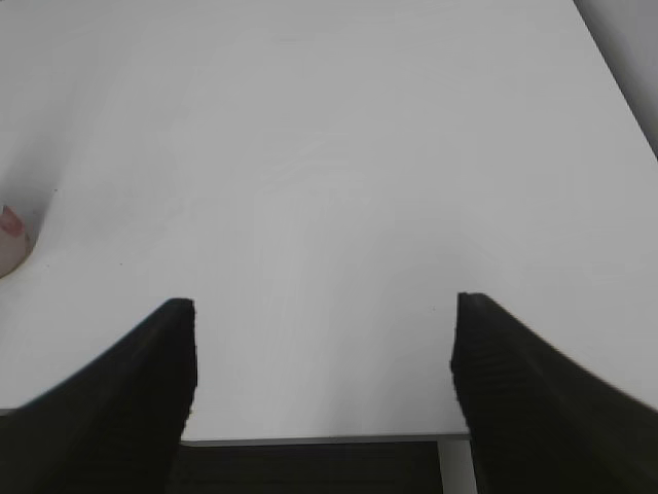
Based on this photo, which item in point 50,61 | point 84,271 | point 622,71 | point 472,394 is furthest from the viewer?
point 50,61

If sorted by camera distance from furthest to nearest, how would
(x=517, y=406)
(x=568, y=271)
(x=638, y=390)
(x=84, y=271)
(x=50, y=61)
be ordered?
(x=50, y=61) → (x=84, y=271) → (x=568, y=271) → (x=638, y=390) → (x=517, y=406)

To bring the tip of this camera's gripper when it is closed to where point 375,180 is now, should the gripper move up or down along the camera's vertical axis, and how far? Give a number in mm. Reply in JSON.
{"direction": "up", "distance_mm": 68}

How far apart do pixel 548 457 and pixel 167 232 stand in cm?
40.5

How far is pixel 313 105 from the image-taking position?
51.8 centimetres

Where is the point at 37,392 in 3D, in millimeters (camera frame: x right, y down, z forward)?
(-211, 118, 364)

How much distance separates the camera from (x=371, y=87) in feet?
1.727

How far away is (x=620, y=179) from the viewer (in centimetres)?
43.1

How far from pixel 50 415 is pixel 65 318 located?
36.7 cm

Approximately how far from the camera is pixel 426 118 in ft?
1.618

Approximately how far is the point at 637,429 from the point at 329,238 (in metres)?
0.356

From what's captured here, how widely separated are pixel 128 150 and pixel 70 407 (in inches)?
18.45

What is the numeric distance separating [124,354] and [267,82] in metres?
0.490

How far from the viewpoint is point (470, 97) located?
505 millimetres

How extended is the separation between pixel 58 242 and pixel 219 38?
0.303m

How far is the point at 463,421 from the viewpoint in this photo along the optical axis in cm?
32.9

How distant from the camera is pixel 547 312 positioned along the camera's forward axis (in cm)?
36.7

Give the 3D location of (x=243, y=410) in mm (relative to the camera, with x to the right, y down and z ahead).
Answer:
(-60, 124, 345)

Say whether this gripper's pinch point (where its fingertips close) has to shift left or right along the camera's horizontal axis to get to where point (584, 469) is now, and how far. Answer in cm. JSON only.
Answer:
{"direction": "right", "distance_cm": 3.3}

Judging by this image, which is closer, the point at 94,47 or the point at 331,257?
the point at 331,257

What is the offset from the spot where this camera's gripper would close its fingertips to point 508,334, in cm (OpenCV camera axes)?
(3.5, -0.5, -2.5)

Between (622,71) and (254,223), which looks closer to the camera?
(254,223)

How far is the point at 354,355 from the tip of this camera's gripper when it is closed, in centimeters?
24.9

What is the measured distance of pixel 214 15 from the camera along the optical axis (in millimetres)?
628

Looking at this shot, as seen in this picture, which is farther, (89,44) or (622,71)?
(89,44)

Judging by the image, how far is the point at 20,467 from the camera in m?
0.060

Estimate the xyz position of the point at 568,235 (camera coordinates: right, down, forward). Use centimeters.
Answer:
(18.8, 0.5, 40.3)
